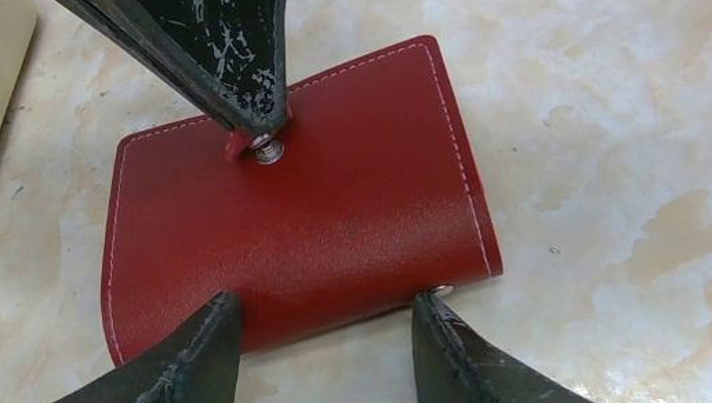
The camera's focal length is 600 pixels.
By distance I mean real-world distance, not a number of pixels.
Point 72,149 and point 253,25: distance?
About 13.3 cm, straight-line.
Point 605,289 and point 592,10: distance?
About 9.8 cm, straight-line.
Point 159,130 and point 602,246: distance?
About 13.2 cm, straight-line.
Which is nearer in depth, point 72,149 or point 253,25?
Point 253,25 is in front.
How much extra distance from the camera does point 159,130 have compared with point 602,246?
By about 3.3 cm.
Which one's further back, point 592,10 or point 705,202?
Point 592,10, I'd say.
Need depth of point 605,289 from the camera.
14.5 cm, roughly.
